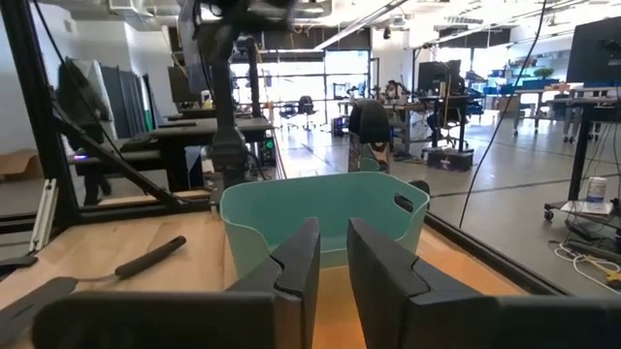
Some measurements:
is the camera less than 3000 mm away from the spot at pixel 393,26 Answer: No
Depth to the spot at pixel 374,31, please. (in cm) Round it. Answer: ~528 cm
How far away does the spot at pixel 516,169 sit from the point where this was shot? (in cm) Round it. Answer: ~382 cm
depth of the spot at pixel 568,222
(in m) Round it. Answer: ~2.37 m
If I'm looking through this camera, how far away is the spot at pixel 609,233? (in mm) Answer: ~2160 mm
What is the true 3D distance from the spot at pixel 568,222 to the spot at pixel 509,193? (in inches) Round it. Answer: ~32 in
